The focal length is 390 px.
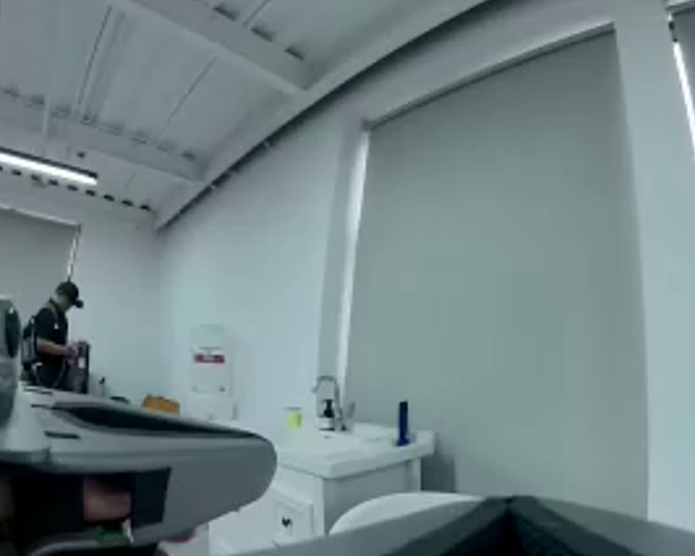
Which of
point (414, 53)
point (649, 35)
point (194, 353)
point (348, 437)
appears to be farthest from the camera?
point (194, 353)

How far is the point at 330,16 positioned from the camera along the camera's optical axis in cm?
211.2

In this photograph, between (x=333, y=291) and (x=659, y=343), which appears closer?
(x=659, y=343)

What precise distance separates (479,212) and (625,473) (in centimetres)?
121.4

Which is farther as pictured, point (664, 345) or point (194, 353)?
point (194, 353)

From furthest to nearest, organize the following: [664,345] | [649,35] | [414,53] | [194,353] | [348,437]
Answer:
[194,353] → [414,53] → [348,437] → [649,35] → [664,345]

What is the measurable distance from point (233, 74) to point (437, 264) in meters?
2.035

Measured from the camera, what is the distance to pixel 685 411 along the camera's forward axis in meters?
0.750

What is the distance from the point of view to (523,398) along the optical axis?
4.286ft

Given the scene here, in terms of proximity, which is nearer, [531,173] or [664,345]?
[664,345]

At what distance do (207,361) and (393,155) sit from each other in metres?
1.836

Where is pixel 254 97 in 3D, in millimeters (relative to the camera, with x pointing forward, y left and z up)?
(2965, 738, 1309)

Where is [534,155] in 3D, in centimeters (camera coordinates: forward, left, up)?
(149.1, -74.8, 53.8)

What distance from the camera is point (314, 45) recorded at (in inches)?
93.06

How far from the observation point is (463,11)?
1820 mm

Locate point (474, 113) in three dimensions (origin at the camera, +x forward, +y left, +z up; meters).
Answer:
(1.820, -0.577, 0.831)

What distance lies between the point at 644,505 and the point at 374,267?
167.3 centimetres

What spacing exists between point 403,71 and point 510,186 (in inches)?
39.45

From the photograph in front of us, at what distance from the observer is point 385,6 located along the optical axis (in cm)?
196.4

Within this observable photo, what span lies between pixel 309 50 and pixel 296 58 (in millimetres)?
102

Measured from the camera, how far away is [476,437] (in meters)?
1.438

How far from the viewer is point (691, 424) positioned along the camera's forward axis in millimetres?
730

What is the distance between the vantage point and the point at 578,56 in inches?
55.46
